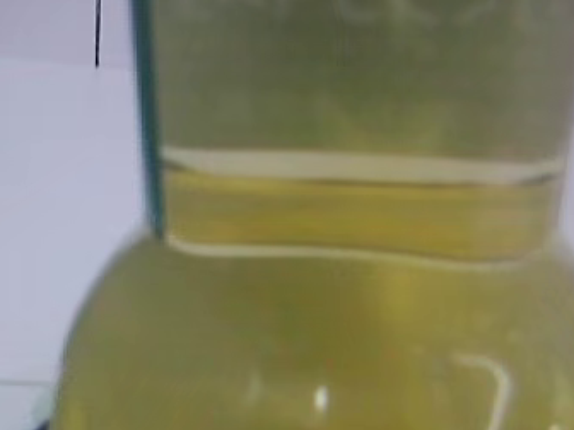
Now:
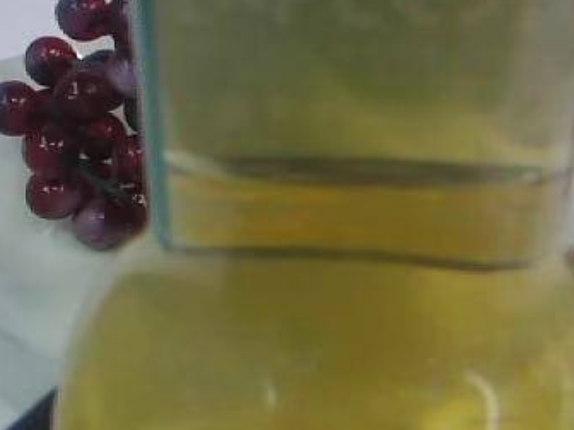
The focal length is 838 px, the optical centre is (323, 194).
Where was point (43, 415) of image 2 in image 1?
on the gripper
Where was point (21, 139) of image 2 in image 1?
hidden
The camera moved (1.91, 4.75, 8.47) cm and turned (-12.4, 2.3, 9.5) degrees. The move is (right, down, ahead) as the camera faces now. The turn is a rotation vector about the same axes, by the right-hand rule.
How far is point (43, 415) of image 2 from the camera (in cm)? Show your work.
Same point in image 1: it moves with the camera, so can't triangulate
Depth ≈ 9.9 cm
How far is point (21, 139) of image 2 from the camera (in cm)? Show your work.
Same point in image 1: hidden, so can't triangulate
Depth ≈ 29.6 cm
